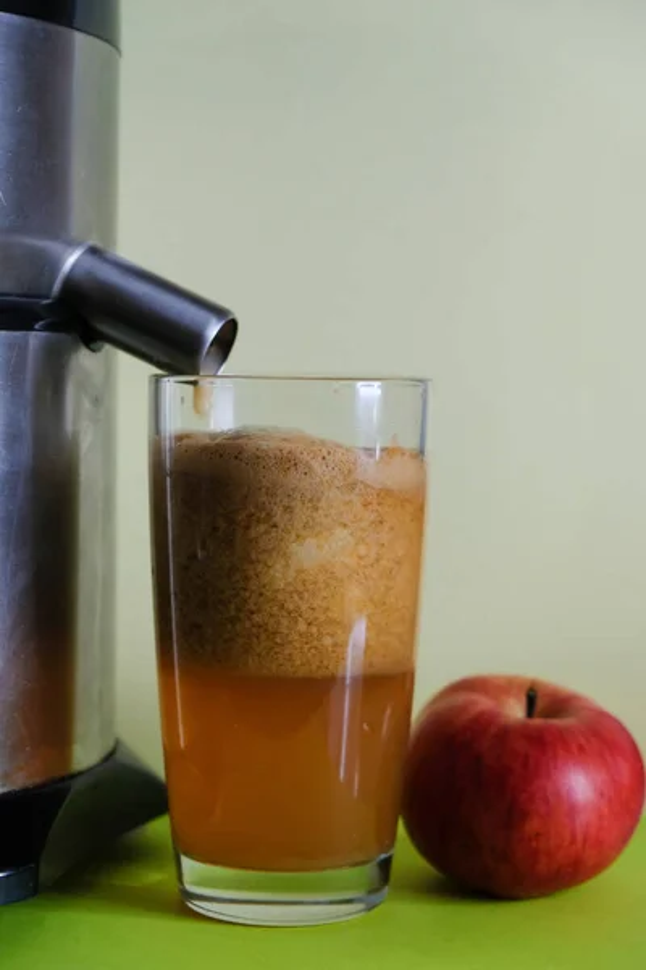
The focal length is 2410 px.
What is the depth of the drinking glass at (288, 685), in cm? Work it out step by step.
Edge pixels: (281, 376), (281, 927)
Actual size ≈ 14.3 cm
Apparent size = 927 - 376 = 551 px
Distance from the camera = focal length × actual size / apparent size = 2410 × 14.3 / 551 = 62.5 cm
